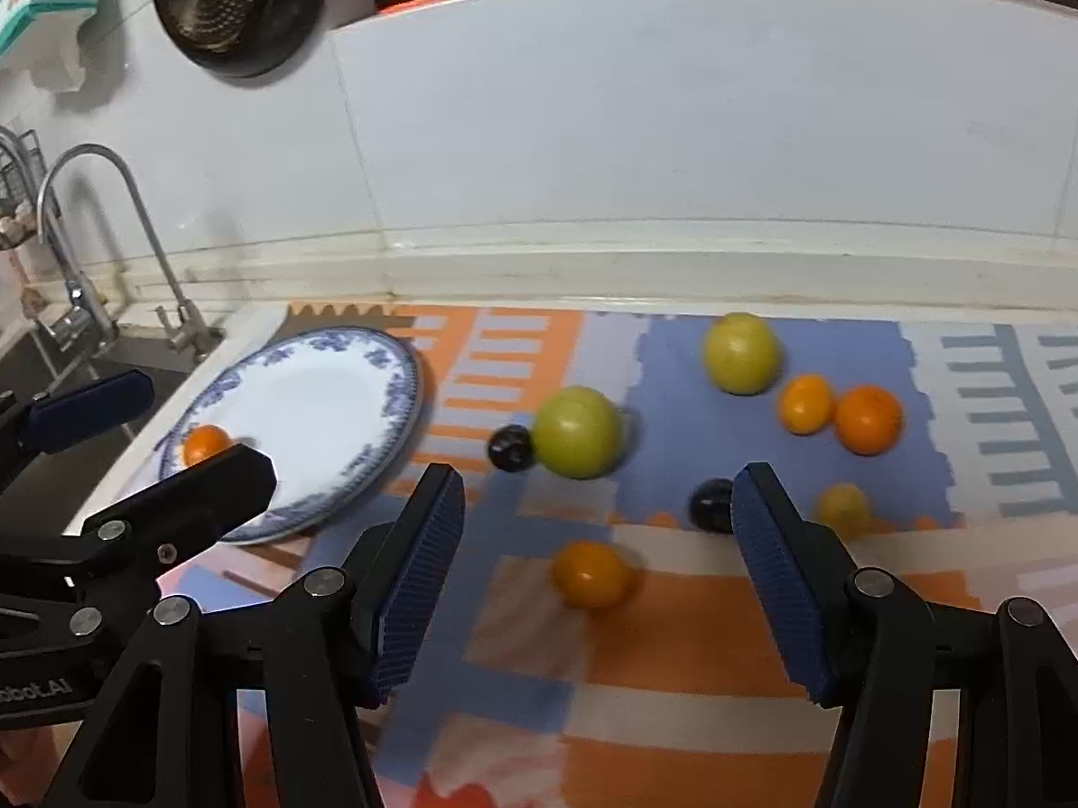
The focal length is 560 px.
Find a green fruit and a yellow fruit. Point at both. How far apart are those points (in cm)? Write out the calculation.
Green fruit: pixel (577, 433), depth ≈ 28.0 cm
Yellow fruit: pixel (842, 506), depth ≈ 23.6 cm
Gap in the image plane ≈ 13.0 cm
Depth gap = 28.0 - 23.6 = 4.4 cm
Total distance = √(gap in the image plane² + depth gap²) = √(13.0² + 4.4²) = 13.7 cm
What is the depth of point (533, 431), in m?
0.297
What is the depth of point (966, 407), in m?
0.298
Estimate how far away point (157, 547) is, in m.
0.079
